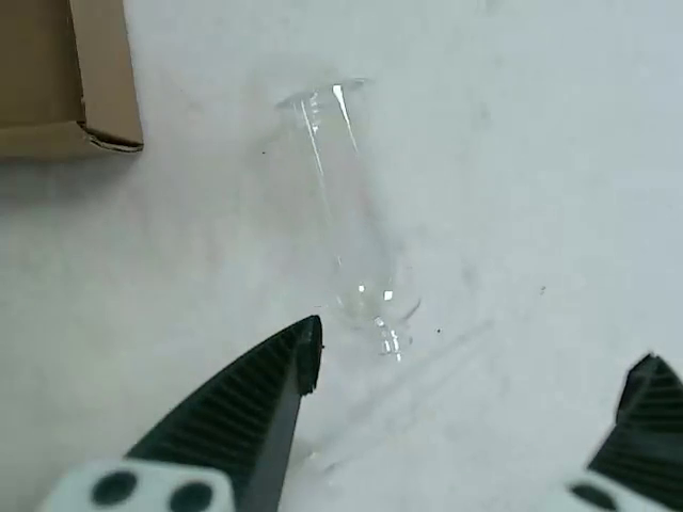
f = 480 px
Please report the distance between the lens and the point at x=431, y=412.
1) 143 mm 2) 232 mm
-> 2)
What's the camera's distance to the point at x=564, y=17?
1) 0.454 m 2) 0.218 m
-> 2)
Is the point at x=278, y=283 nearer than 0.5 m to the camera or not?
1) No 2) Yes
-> 2)
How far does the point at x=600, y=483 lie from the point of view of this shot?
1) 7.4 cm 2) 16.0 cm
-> 1)
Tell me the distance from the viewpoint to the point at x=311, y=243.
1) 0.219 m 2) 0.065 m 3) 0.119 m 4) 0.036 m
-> 1)
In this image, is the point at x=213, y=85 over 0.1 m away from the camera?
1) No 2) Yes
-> 2)
